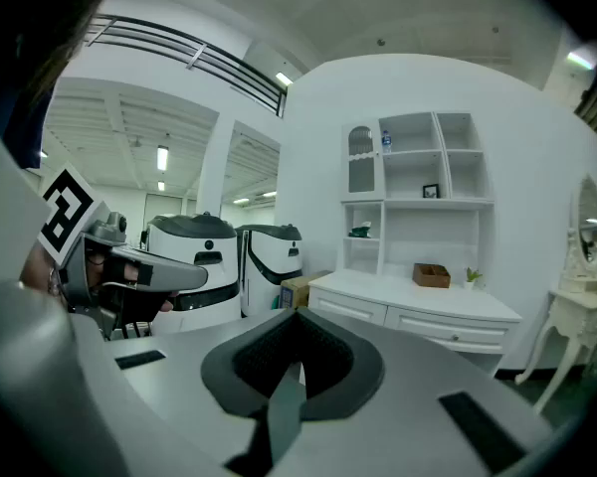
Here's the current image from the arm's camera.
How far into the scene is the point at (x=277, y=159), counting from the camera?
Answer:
It's about 2793 millimetres away.
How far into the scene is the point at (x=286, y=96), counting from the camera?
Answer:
It's about 2090 millimetres away.
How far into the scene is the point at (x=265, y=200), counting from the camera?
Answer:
It's about 4265 millimetres away.
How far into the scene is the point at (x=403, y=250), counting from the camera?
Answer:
It's about 995 millimetres away.
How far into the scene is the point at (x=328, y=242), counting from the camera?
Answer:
It's about 1465 millimetres away.
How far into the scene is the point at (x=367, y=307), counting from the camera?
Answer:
It's about 585 millimetres away.
